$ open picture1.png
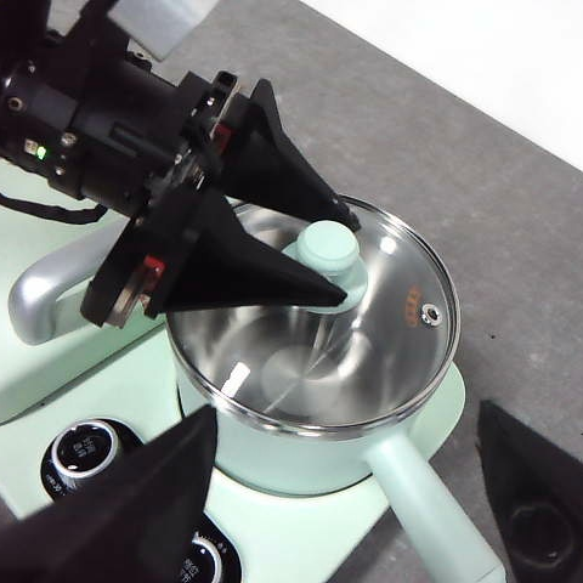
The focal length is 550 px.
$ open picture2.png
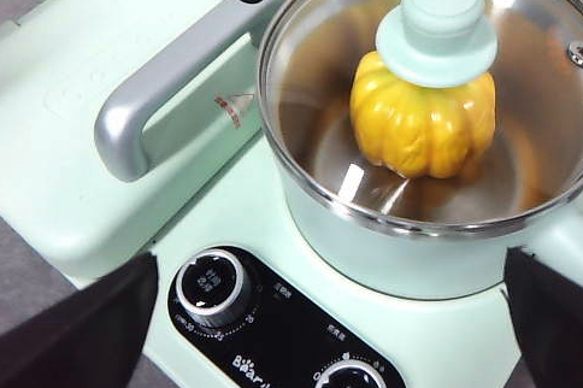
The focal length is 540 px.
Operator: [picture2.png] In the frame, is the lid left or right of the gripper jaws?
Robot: right
